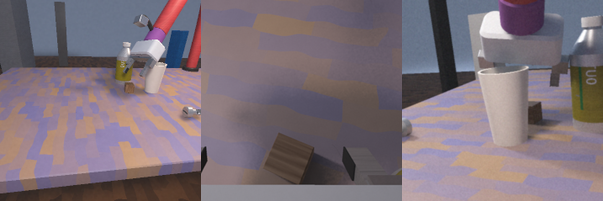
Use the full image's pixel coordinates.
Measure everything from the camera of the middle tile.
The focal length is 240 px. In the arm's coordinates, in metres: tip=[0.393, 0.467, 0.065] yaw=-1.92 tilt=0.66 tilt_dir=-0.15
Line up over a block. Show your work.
Block: at (289, 158)
Going straight down, the gripper lands at: (281, 160)
Offset right in the picture: about 0.006 m
Offset up in the picture: about 0.000 m
Picture right, in the arm's axes = (cos(yaw), sin(yaw)) = (cos(-1.92), sin(-1.92)) = (-0.342, -0.940)
Picture up, in the arm's axes = (-sin(yaw), cos(yaw)) = (0.940, -0.342)
Move = offset right * picture right + offset up * picture up = 0.006 * (-0.342, -0.940) + 0.000 * (0.940, -0.342) = (-0.002, -0.006) m
Goal = tip + move = (0.393, 0.467) + (-0.002, -0.006) = (0.391, 0.461) m
Distance to move = sqrt((-0.002)^2 + (-0.006)^2) = 0.006 m
Lined up before the move (within 0.02 m)? 0.006 < 0.02, so yes
